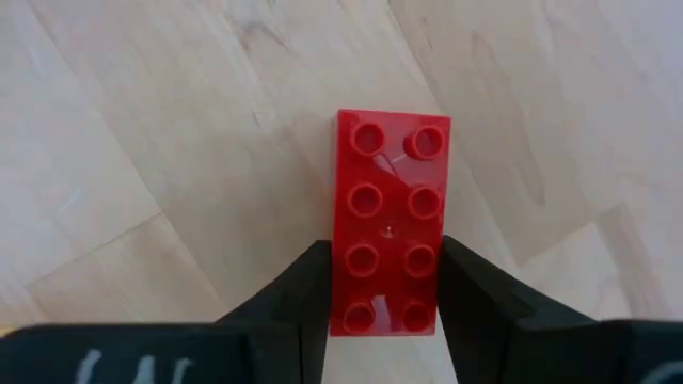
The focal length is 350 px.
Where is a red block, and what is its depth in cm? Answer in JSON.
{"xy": [388, 222], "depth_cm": 9.0}
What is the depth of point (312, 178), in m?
0.099
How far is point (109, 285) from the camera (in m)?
0.096
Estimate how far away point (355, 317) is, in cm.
9.1
